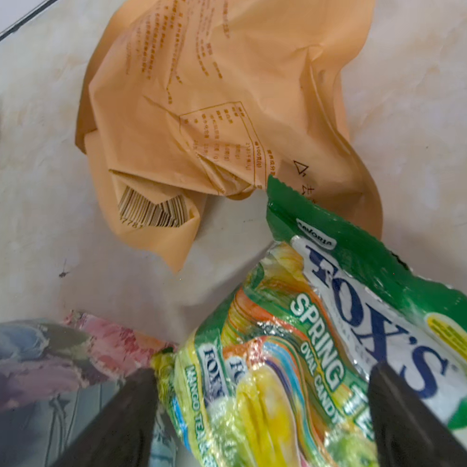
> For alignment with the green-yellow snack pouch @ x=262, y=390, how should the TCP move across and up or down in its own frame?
2 millimeters to the right / 48 millimeters down.
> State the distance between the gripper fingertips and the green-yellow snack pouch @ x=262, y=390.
Approximately 56 millimeters.
